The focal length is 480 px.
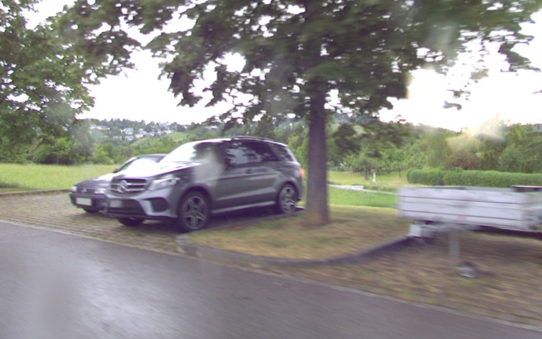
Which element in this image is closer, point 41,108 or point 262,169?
point 262,169

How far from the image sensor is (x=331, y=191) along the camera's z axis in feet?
27.1

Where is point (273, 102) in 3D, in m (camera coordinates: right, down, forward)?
(0.05, -1.37, 9.98)

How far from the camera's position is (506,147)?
183 feet

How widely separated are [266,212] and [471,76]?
536cm

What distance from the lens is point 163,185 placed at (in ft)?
26.3

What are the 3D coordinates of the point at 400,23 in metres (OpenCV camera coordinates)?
(1.69, -1.85, 6.24)

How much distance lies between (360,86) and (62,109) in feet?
41.8

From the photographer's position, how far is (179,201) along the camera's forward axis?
26.6 ft

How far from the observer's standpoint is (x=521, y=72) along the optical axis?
9.17 meters

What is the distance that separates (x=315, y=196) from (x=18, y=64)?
1356 cm

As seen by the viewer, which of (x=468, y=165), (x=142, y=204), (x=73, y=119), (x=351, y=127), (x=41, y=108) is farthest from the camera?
(x=468, y=165)

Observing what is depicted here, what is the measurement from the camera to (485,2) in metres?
4.93

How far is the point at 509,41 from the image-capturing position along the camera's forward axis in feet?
29.0

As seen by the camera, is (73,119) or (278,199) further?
(73,119)

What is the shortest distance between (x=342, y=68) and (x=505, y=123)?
5288 cm

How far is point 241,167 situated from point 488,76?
5809 mm

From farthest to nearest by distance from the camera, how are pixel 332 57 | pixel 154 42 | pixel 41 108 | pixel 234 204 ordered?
1. pixel 41 108
2. pixel 234 204
3. pixel 154 42
4. pixel 332 57

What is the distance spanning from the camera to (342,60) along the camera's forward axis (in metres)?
6.46

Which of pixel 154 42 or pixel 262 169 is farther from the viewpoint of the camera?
pixel 262 169

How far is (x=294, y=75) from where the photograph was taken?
30.3 ft

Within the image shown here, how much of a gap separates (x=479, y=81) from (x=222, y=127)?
18.6ft

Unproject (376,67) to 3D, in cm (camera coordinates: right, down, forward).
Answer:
(169, -161, 772)
